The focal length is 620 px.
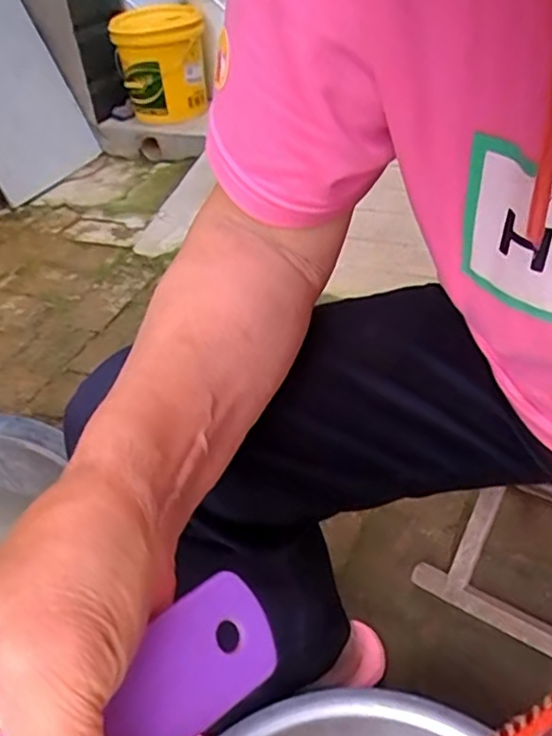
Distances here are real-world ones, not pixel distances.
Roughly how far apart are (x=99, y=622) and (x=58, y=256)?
1343 mm

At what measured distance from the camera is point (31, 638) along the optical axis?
0.144m

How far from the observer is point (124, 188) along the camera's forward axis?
5.245 ft

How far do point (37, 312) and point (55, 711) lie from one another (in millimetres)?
1165

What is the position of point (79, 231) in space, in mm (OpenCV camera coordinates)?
(-459, -318, 1451)

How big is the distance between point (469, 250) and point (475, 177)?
0.143ft

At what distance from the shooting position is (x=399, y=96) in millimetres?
271

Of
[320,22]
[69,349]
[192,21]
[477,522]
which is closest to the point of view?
[320,22]

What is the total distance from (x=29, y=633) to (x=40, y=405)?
920 millimetres

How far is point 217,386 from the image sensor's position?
0.270 meters

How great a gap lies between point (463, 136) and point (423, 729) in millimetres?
460

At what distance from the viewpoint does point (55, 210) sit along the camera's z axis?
1.525m

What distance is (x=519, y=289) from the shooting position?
1.007ft

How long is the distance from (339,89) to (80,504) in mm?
203

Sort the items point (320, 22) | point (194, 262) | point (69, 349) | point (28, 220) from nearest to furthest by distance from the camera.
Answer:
point (320, 22) → point (194, 262) → point (69, 349) → point (28, 220)

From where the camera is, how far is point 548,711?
0.176 m

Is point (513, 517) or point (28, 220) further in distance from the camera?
point (28, 220)

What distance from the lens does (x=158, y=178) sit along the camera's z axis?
1.606m

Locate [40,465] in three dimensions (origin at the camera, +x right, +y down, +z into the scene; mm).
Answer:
(-285, 117, 746)

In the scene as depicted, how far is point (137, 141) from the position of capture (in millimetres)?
1754

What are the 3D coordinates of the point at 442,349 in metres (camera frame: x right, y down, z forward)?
(0.117, -0.013, 0.436)

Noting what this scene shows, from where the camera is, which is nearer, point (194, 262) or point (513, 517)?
point (194, 262)

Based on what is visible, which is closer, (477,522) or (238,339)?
(238,339)
